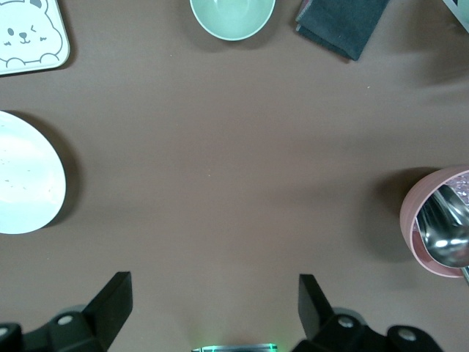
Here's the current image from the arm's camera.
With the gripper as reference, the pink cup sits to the right.
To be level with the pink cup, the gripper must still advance 0.301m.
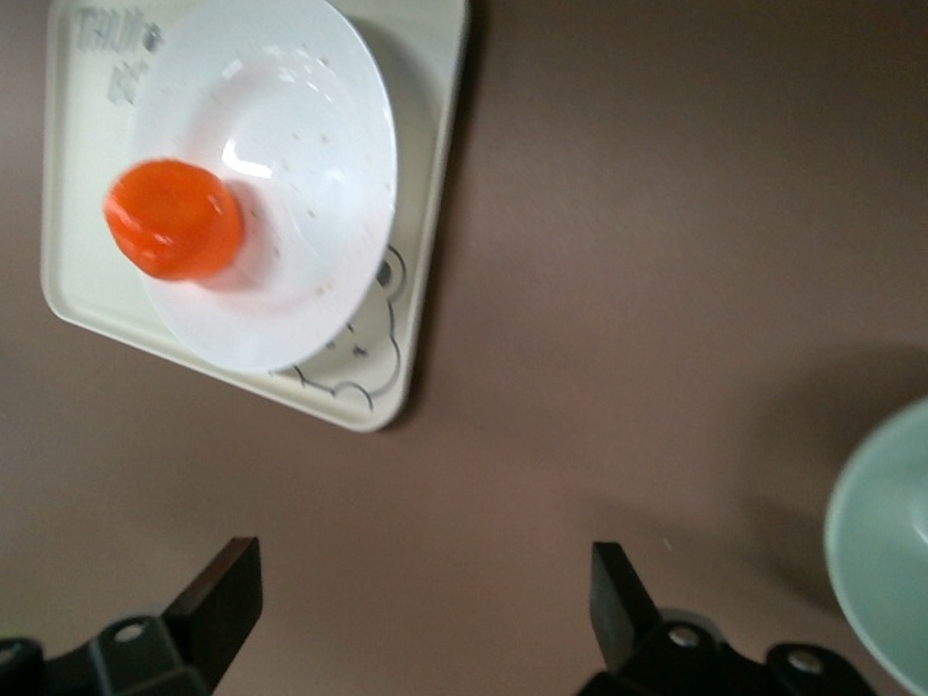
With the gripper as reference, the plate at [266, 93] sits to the left.
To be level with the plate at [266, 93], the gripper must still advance 0.210m.
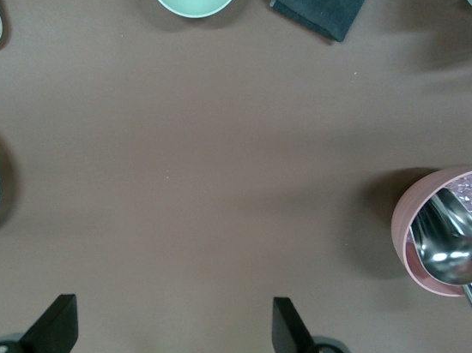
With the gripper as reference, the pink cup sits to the right.
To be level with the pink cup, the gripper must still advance 0.300m.
